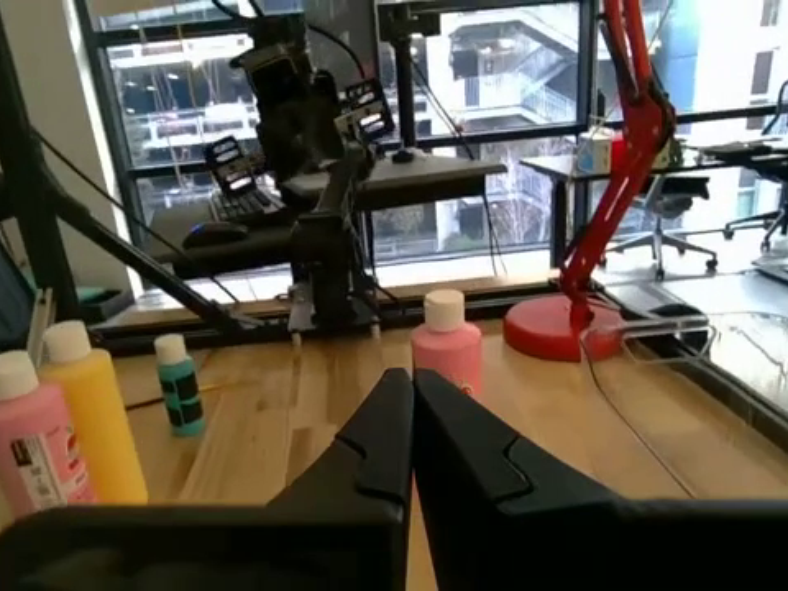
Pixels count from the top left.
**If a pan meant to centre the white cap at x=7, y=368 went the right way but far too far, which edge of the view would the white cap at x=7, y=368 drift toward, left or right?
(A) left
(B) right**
B

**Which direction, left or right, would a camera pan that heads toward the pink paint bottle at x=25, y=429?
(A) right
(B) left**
B

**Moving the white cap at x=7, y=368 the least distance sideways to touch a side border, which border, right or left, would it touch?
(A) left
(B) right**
A

